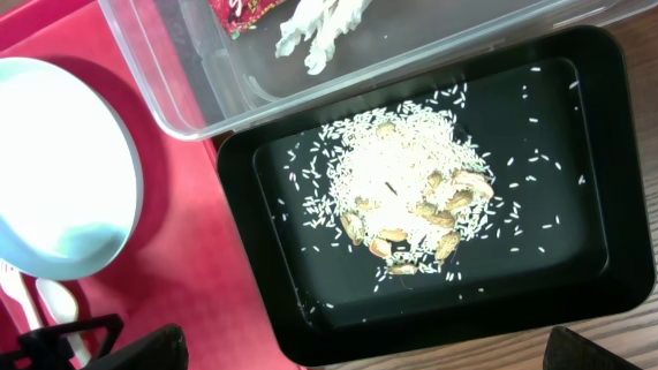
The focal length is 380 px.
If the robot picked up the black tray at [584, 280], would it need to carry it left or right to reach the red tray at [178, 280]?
left
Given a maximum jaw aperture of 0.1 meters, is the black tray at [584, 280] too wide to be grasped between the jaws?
yes
